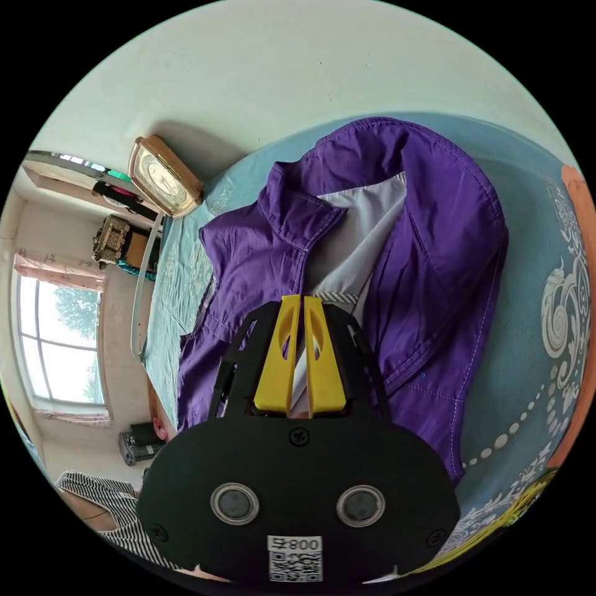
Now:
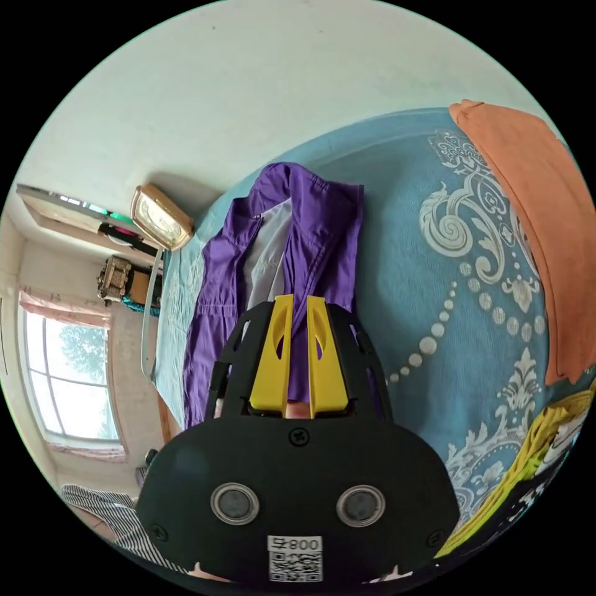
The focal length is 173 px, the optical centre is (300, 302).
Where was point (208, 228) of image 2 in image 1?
[222, 196]
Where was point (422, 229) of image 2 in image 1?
[542, 314]
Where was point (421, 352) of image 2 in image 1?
[493, 446]
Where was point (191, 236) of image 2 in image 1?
[198, 203]
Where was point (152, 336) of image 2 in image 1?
[146, 301]
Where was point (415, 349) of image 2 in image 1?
[490, 443]
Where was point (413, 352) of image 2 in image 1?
[487, 446]
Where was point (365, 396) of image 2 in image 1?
on the gripper
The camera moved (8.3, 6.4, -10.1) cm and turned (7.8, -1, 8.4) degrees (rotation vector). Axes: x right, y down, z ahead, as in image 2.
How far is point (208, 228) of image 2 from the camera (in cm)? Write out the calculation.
Match in image 1: (222, 196)
Lens distortion: too large to triangulate
Depth by eye: about 48.3 cm
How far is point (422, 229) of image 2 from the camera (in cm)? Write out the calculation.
Match in image 1: (542, 314)
Lens distortion: too large to triangulate
Depth by eye: about 15.1 cm
